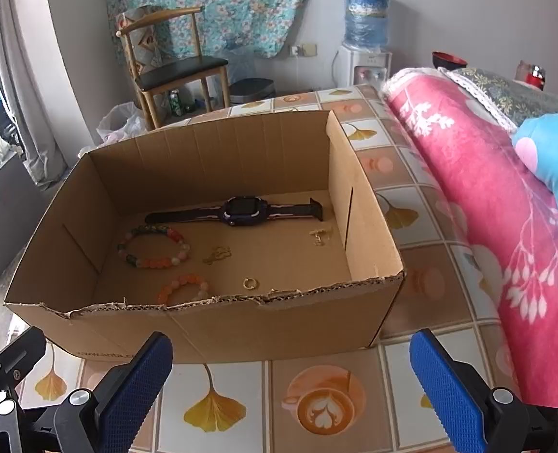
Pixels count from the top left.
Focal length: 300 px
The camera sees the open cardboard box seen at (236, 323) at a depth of 6.8 inches.
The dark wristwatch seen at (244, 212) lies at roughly 13.2 inches from the camera.
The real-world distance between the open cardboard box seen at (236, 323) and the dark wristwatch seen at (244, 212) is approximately 7.1 inches.
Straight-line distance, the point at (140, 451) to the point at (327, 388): 6.8 inches.
